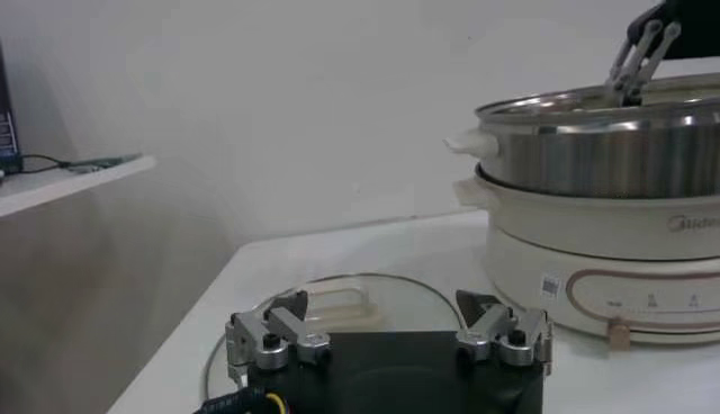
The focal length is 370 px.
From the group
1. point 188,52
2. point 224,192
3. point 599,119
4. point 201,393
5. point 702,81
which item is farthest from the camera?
point 224,192

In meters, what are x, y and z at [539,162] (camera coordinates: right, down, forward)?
(0.159, -0.043, 0.332)

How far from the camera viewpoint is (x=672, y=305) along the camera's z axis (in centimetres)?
30.6

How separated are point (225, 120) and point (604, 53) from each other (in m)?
0.707

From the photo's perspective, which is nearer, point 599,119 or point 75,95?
point 599,119

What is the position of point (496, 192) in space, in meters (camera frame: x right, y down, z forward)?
(0.141, -0.019, 0.392)

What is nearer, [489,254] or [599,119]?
[599,119]

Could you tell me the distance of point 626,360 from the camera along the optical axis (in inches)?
12.91

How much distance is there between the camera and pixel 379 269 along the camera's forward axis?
1.869 feet

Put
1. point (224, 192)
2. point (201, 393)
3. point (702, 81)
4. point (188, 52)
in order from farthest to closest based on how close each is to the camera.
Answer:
point (224, 192)
point (188, 52)
point (702, 81)
point (201, 393)

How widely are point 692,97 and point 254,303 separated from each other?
2.037ft

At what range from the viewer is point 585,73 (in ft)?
2.190

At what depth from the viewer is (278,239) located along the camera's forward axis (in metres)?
0.764

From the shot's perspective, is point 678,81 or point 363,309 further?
point 678,81

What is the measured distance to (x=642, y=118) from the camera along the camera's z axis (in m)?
0.271

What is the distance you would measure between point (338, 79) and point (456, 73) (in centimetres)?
21.6

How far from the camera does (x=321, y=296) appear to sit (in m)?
0.396

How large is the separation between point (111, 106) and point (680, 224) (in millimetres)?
865

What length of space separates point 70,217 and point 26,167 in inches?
4.92

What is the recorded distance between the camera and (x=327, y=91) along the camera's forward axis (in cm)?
68.4

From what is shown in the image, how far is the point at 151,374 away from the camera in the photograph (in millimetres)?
409

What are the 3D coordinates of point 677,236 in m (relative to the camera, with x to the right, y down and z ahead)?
(0.249, 0.021, 0.289)

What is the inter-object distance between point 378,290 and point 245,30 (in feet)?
1.678
